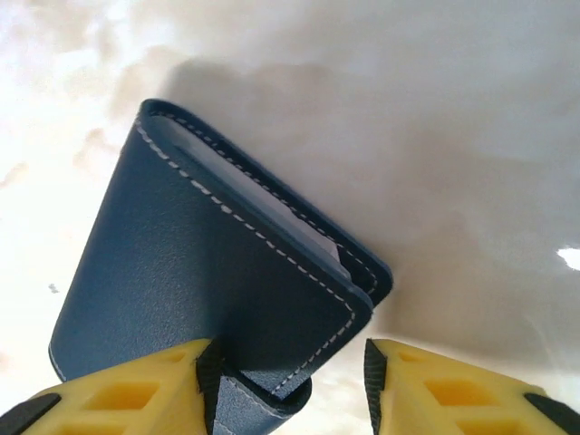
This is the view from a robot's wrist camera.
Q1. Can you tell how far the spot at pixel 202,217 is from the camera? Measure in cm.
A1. It's roughly 8.3 cm from the lens.

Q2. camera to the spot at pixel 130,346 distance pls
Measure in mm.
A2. The camera is 106 mm from the spot at pixel 130,346.

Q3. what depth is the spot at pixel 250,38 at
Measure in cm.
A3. Close to 8.4 cm.

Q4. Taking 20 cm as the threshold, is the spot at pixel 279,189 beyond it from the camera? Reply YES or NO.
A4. NO

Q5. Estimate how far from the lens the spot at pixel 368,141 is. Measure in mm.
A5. The spot at pixel 368,141 sits about 84 mm away.

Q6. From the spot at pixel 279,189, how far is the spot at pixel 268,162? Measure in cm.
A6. It's about 0.8 cm.

